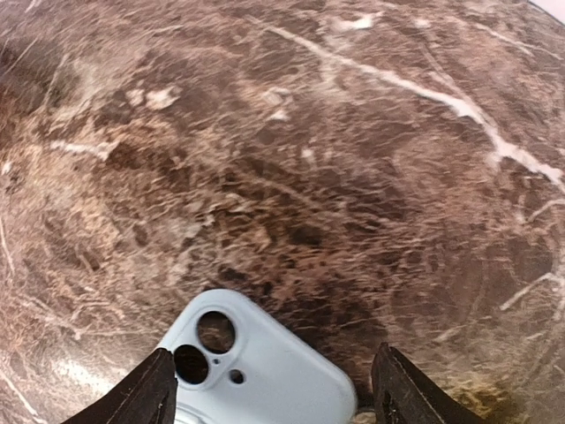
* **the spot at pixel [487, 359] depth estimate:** 11.1 cm
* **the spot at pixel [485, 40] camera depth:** 13.0 cm
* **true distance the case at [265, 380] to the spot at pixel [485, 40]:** 21.1 cm
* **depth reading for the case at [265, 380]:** 9.7 cm
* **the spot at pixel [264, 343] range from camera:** 10.0 cm
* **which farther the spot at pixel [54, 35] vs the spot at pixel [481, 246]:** the spot at pixel [54, 35]
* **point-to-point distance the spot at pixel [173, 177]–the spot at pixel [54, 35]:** 14.4 cm
